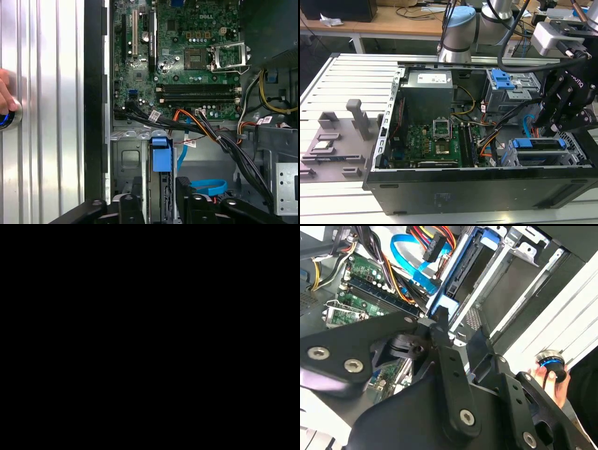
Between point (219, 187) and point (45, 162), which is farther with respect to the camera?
point (45, 162)

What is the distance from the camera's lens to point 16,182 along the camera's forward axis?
1.217 ft

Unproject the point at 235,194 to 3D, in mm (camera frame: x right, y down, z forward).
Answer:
(175, 160, 365)

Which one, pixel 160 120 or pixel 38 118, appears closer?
pixel 160 120

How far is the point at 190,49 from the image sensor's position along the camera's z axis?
0.36 metres

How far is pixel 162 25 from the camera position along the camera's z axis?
36.2 cm

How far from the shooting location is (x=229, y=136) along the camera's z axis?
36.3 cm

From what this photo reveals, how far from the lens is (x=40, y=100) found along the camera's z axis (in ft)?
1.23

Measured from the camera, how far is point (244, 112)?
35.0cm

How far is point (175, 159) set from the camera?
22.3 centimetres

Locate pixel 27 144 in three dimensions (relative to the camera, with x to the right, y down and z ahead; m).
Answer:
(-0.245, 0.061, 0.372)

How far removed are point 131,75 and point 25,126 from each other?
240mm

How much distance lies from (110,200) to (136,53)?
0.828 ft

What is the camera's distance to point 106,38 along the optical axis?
0.675 feet

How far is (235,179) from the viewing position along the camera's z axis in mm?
314

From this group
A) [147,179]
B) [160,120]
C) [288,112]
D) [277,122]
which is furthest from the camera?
[277,122]

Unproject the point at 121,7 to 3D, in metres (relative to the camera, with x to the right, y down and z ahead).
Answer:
(-0.052, -0.208, 0.360)

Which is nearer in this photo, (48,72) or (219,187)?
(219,187)

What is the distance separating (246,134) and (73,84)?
13.62 inches

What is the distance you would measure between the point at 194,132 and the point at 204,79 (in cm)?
11.3

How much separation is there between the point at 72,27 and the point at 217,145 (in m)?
0.38

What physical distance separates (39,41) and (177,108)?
0.31 metres

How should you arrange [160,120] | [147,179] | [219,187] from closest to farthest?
[219,187], [147,179], [160,120]
